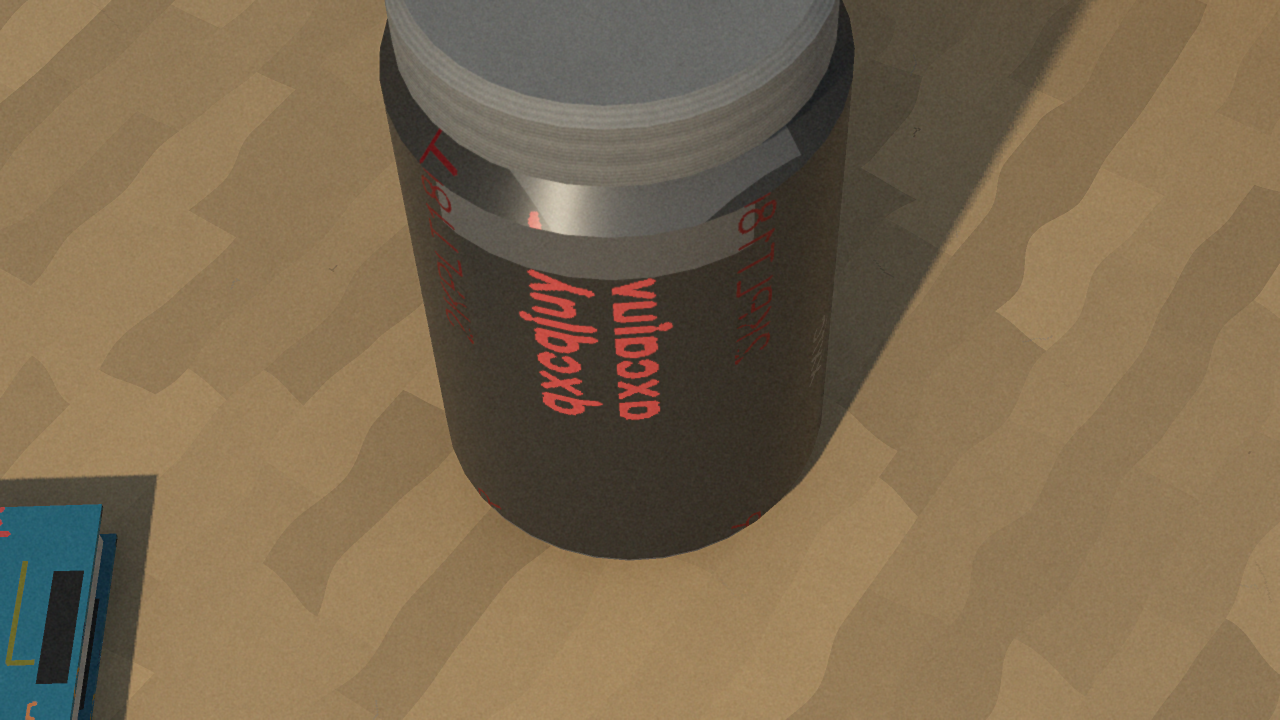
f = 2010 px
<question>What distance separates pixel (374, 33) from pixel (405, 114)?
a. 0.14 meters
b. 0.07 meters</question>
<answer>a</answer>
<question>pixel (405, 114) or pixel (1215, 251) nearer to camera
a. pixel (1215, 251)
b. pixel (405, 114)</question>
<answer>b</answer>
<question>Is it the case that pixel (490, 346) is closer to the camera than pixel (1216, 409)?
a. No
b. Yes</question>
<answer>b</answer>
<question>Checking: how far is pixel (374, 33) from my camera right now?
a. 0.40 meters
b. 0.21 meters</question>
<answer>a</answer>
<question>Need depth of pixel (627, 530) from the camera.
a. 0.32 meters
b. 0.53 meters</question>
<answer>a</answer>
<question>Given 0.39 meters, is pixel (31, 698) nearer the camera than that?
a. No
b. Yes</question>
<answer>b</answer>
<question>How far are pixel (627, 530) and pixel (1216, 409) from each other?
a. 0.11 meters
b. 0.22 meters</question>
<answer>a</answer>
